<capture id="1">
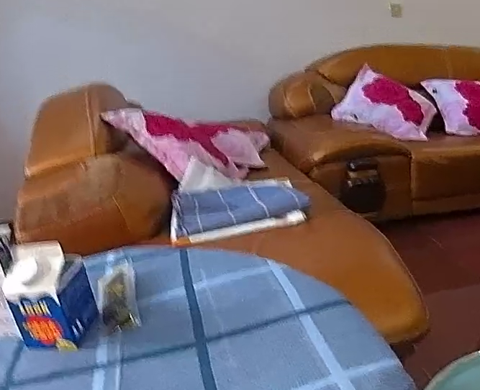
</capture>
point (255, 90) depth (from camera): 8.9 feet
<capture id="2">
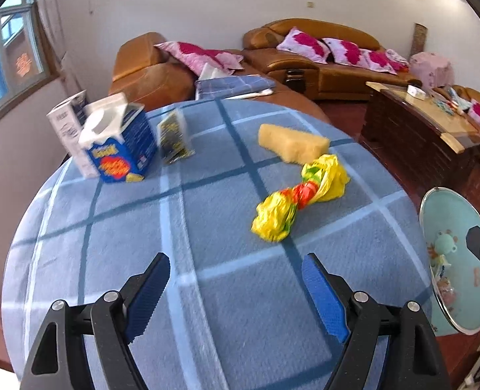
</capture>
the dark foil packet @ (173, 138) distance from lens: 0.9 feet
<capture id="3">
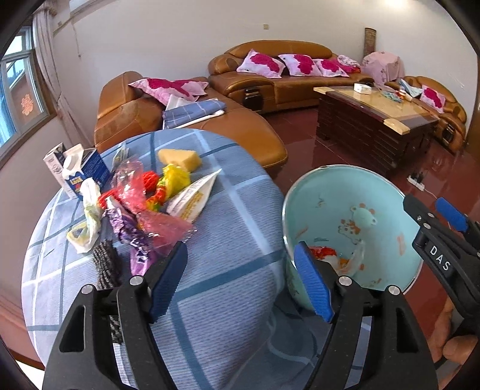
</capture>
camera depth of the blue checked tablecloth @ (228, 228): 0.7 feet
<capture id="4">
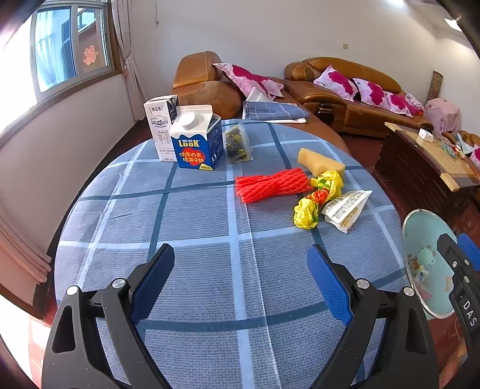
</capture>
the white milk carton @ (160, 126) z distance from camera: 1.0 feet
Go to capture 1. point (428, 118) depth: 7.4 feet
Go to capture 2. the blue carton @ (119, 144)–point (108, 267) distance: 0.4 feet
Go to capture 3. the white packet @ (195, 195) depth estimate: 0.7 feet
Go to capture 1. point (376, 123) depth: 7.0 feet
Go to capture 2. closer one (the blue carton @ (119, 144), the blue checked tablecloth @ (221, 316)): the blue checked tablecloth
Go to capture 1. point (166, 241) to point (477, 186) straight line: 5.2 feet
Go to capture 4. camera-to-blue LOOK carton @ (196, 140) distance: 1.0 feet
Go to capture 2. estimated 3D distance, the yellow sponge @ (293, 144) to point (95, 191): 0.9 feet
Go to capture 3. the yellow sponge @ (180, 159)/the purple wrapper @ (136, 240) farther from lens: the yellow sponge
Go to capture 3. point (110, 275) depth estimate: 0.5 feet
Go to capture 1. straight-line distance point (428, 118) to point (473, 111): 0.9 feet
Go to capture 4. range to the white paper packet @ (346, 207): 0.7 feet
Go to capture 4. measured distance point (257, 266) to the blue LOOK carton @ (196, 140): 0.7 feet
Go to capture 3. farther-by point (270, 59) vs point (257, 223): 5.0 feet
